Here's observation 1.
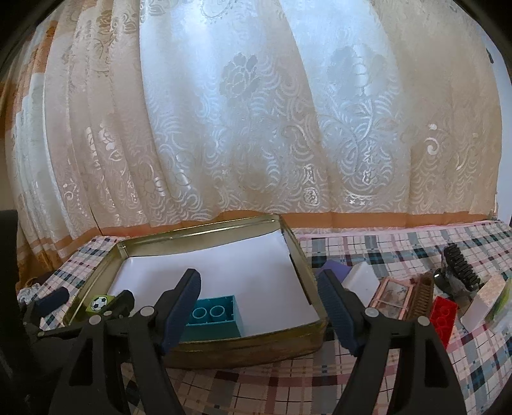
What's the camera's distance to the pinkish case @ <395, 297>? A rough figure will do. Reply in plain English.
It's roughly 16 cm from the lens.

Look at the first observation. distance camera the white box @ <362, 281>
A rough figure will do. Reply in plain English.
About 18 cm from the camera.

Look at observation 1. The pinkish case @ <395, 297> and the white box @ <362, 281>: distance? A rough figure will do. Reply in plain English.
4 cm

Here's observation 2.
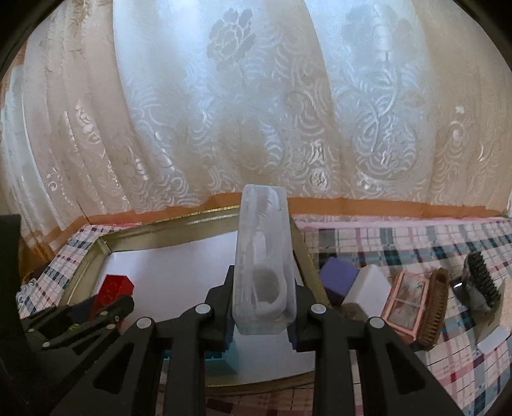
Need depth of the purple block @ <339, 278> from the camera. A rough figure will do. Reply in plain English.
Looks like 17 cm.

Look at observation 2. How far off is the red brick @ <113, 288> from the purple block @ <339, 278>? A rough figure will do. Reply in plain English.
About 22 cm apart.

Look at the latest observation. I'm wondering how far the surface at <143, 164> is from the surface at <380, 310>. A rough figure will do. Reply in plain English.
36 cm

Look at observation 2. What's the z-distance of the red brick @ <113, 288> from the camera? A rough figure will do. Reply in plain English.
The camera is 15 cm from the red brick @ <113, 288>.

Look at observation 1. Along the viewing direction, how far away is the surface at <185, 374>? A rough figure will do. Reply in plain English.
It's about 13 cm away.

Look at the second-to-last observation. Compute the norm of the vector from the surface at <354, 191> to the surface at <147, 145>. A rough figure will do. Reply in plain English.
About 36 cm apart.

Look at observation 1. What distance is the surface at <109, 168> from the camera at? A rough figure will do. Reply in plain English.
The surface at <109, 168> sits about 33 cm away.

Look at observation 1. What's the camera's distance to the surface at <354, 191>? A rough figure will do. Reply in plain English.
The depth is 29 cm.

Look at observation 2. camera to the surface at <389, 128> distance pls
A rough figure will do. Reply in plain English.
It's about 18 cm away.

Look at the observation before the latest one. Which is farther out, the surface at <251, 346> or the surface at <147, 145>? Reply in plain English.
Looks like the surface at <147, 145>.

